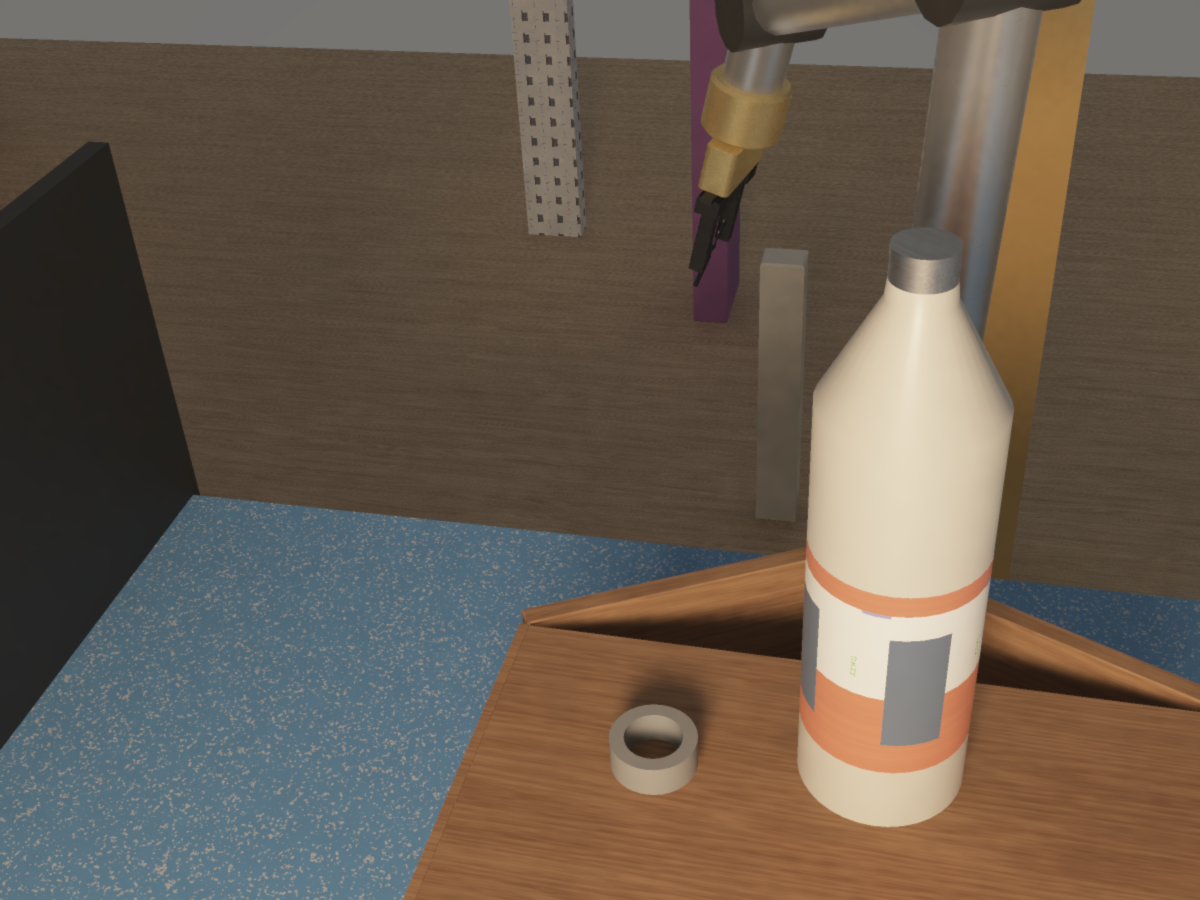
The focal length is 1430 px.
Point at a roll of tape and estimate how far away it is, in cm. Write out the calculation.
Pixel: (658, 769)
Edge pixels: (653, 705), (653, 794)
Size in the image = 794 − 705 = 89 px
Actual size ≈ 5.0 cm
Distance from the camera = focal length × actual size / size in the image = 1430 × 5.0 / 89 = 80.3 cm
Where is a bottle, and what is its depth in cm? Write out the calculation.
Pixel: (900, 544)
Edge pixels: (808, 513), (995, 539)
Size in the image = √((995 − 808)² + (539 − 513)²) = 189 px
Actual size ≈ 8.5 cm
Distance from the camera = focal length × actual size / size in the image = 1430 × 8.5 / 189 = 64.3 cm
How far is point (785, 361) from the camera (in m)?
2.677
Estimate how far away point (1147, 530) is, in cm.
281.8
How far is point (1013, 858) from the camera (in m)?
0.718
